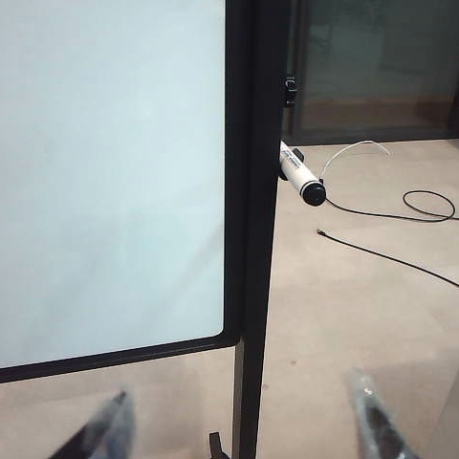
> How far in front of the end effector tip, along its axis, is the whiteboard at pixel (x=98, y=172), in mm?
Approx. 195 mm.
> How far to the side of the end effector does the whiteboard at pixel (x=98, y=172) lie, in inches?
4.5 in left.
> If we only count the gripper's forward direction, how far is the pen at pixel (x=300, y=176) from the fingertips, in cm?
Approx. 18.9 cm.
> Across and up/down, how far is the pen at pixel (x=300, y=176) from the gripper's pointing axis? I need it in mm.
15 mm right, 34 mm down.
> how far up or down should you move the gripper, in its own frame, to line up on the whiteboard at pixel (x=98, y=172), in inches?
1.4 in down.
